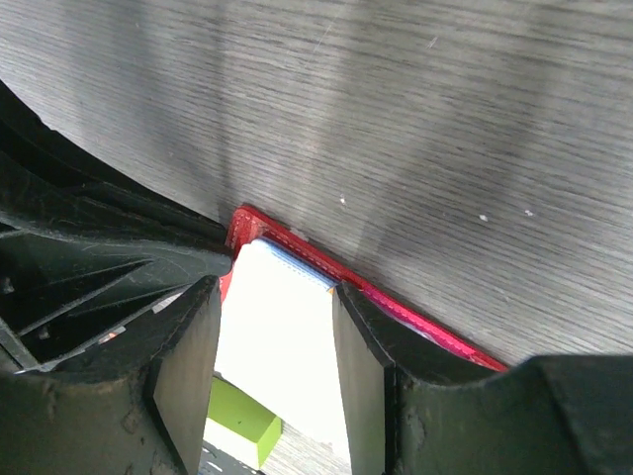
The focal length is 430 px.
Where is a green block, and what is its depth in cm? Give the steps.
Pixel: (242, 430)
Edge pixels: (221, 450), (252, 399)
Span in the image = √((252 - 221)² + (450 - 399)²) = 60 px
Real span ≈ 3.2 cm
Depth = focal length · real span / span in the image = 430 · 3.2 / 60 = 22.9 cm
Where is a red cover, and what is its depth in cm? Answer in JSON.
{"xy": [251, 225], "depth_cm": 17.1}
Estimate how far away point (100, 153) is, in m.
0.203
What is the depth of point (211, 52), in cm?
14.6
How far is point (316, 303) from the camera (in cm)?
17.2
